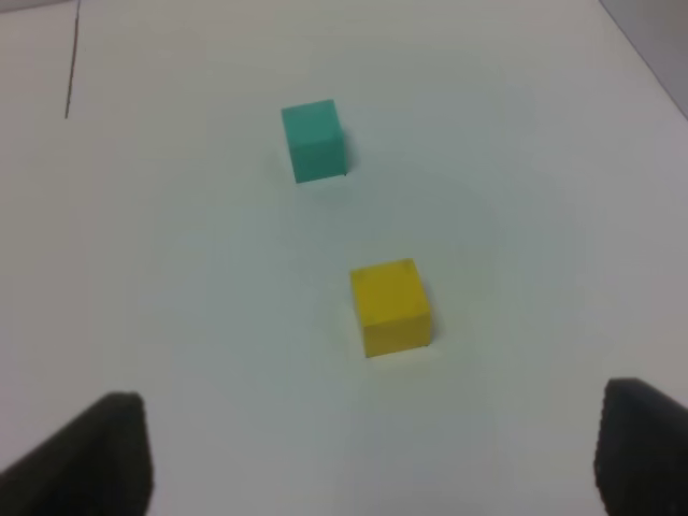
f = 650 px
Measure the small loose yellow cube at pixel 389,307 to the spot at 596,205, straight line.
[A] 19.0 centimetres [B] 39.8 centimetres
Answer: A
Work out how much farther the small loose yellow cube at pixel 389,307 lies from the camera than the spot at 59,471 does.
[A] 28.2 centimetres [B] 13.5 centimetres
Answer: A
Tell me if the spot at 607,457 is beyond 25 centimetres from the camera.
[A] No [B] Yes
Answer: A
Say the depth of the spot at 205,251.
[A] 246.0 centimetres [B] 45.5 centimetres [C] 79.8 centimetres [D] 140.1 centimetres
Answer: B
